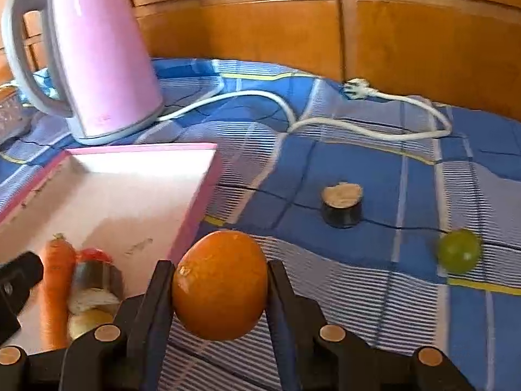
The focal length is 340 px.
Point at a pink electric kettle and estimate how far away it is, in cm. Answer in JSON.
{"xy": [100, 68], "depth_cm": 38.9}
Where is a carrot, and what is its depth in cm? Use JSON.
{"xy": [57, 257], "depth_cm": 21.3}
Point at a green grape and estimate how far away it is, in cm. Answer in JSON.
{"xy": [459, 248], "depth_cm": 18.2}
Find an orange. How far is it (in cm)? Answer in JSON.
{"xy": [221, 280], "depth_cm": 10.2}
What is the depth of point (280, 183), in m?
0.306
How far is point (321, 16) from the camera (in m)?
0.434
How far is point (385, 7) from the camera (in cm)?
38.2
